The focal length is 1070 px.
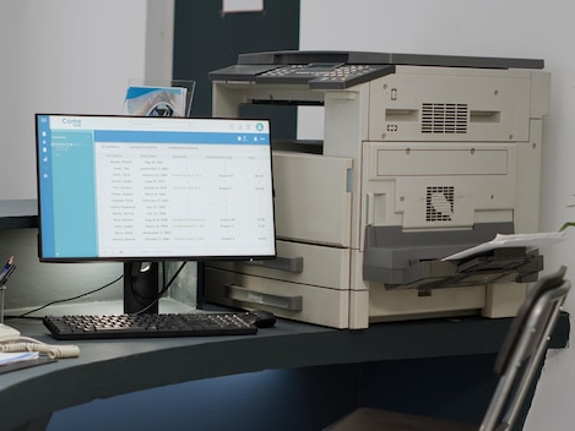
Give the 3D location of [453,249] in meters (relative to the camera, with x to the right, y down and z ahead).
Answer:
(0.36, 0.07, 2.31)

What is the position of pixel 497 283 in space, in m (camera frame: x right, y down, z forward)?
(0.49, 0.16, 2.49)

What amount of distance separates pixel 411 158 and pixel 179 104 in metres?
0.58

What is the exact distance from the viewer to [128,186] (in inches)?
88.4

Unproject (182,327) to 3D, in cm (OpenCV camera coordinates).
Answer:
(-21, 23, 216)

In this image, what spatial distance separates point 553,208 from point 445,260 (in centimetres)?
53

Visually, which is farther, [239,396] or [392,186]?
[239,396]

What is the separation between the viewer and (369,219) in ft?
7.37

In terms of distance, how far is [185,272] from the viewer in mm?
2534

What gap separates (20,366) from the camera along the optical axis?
5.86 feet

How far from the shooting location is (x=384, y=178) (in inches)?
89.0

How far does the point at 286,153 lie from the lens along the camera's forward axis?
2.43m

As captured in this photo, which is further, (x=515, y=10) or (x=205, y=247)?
(x=515, y=10)

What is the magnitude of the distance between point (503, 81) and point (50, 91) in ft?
8.97

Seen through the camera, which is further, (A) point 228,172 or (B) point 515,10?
(B) point 515,10

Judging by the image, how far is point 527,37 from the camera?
2.73 metres

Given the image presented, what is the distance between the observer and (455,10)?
288 cm

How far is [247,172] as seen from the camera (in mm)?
2344

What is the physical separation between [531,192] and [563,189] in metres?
0.17

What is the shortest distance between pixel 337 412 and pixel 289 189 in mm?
861

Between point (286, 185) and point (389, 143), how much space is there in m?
0.27
